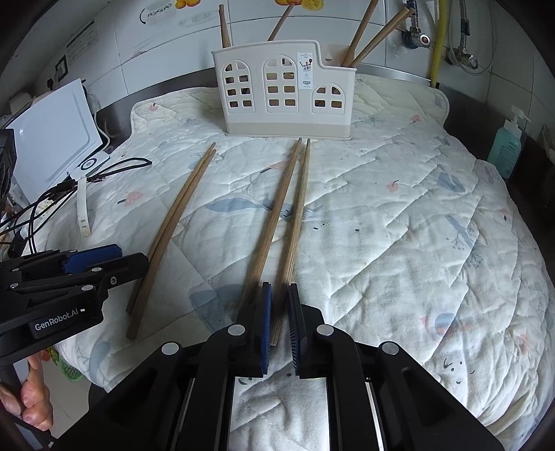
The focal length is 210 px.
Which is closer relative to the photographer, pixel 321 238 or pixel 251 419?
pixel 251 419

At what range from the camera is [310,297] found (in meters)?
0.125

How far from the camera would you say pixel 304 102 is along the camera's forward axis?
23.9 centimetres

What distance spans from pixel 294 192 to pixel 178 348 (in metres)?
0.159

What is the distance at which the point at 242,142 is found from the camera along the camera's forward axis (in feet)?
0.907

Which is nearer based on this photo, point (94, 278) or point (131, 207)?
point (94, 278)

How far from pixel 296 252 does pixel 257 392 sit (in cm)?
9.5

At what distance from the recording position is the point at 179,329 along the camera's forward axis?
4.52 inches

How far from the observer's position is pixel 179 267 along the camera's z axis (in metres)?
0.146

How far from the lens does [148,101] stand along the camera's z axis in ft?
1.253

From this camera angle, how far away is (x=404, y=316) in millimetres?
107

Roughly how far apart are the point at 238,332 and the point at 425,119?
1.746ft

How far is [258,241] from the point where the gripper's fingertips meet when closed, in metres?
0.045

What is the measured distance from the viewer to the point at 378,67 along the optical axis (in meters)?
0.302

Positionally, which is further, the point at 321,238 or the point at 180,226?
the point at 180,226

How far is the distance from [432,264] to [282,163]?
0.588 feet

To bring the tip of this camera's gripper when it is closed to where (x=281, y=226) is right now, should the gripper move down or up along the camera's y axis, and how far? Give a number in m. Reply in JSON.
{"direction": "up", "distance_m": 0.044}

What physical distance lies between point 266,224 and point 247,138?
0.582 feet

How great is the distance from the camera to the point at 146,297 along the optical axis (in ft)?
0.424

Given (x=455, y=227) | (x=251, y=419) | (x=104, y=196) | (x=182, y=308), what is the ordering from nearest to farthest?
(x=251, y=419) < (x=182, y=308) < (x=455, y=227) < (x=104, y=196)

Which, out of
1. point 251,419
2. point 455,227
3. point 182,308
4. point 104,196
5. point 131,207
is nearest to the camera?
point 251,419

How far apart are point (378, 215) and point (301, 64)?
203mm

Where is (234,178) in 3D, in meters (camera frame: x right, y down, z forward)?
(-0.044, -0.060, 0.215)

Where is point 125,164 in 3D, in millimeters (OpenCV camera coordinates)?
(-267, -125, 291)

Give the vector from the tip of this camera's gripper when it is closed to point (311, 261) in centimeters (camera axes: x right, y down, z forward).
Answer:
(2.2, -1.9, 1.3)

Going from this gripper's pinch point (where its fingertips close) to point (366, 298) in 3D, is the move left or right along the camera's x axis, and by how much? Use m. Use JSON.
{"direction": "right", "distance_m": 0.055}

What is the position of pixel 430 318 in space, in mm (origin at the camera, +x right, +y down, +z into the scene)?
(97, 53, 102)
